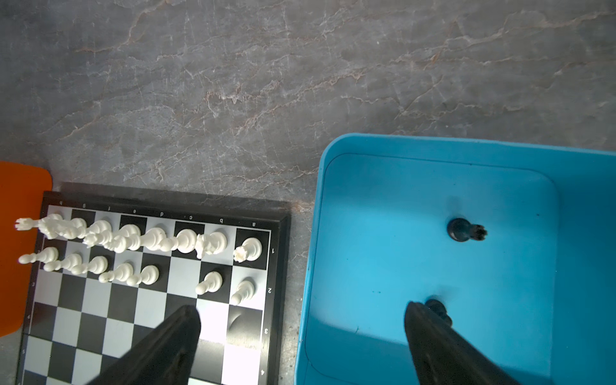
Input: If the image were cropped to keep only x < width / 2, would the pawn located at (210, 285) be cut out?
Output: no
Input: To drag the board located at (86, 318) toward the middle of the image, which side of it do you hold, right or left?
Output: right
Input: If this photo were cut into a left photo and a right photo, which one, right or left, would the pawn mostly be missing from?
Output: right
